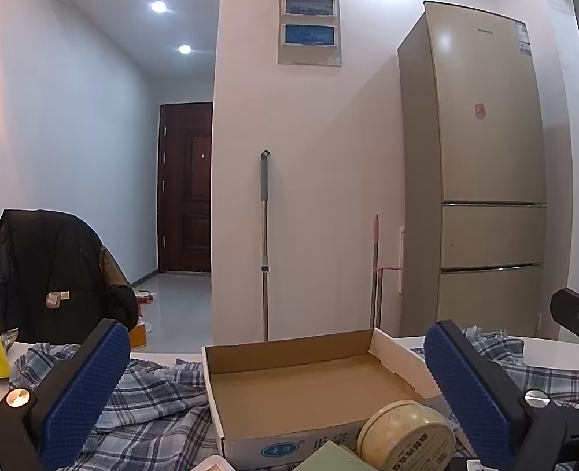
1. What's farther from the viewpoint: the surface at (318, 187) or the surface at (142, 204)?
A. the surface at (142, 204)
B. the surface at (318, 187)
A
2. What distance is the surface at (194, 24) from the camera at?
A. 1.44 metres
B. 2.61 metres
B
3. The surface at (541, 75) or the surface at (281, 350): which one is nearer the camera?
A. the surface at (281, 350)
B. the surface at (541, 75)
A
4. What's the length of the vector from the surface at (194, 24) to the surface at (318, 187)?
A. 6.31 metres
B. 11.02 metres
C. 3.62 metres
D. 2.07 metres
D
5. Based on this photo, what's the distance between the surface at (302, 256) and the surface at (398, 205)?
A. 0.82 metres
B. 0.53 metres
B
6. Is the surface at (302, 256) more distant from the camera than 2 metres?
A. Yes
B. No
B
